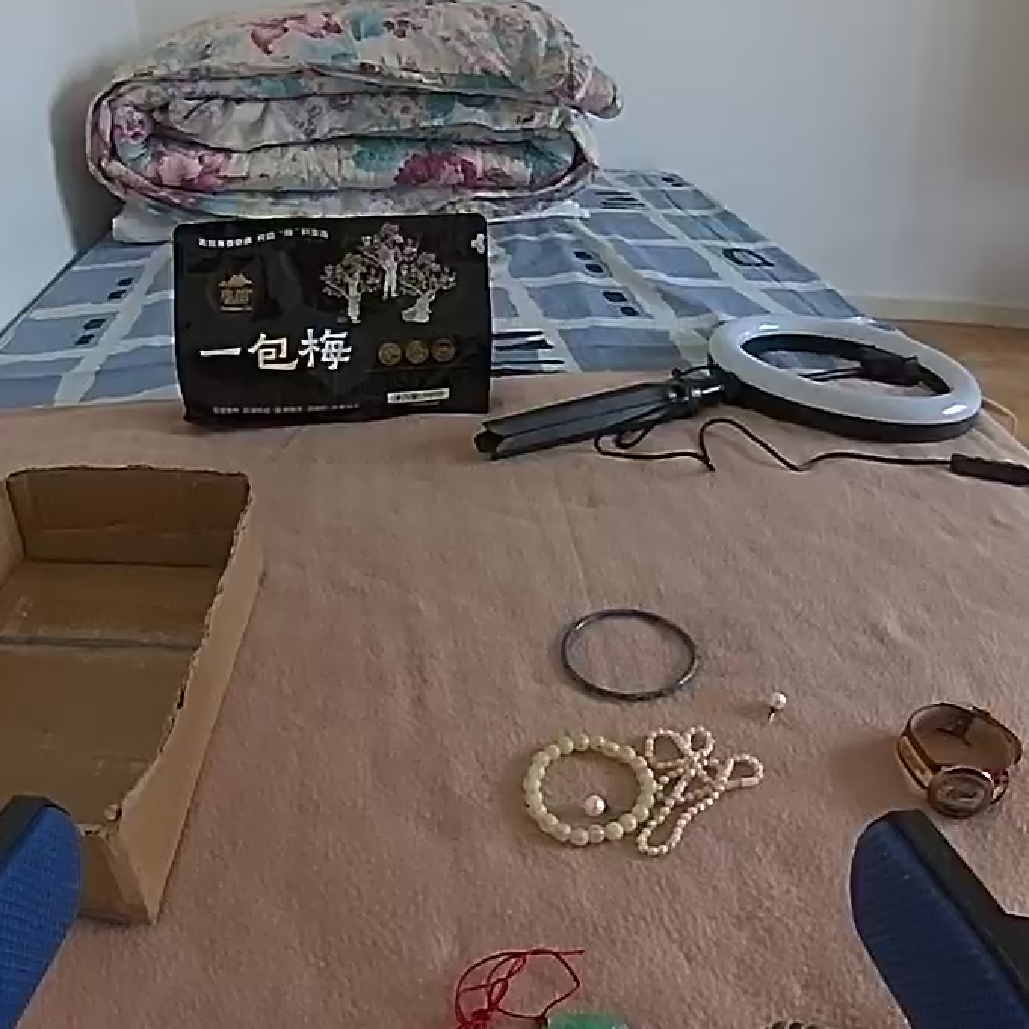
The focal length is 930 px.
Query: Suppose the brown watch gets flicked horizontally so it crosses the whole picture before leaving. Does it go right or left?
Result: Left.
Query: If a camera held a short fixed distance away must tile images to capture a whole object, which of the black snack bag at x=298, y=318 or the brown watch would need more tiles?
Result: The black snack bag.
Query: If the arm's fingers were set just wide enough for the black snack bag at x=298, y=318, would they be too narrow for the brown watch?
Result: No.
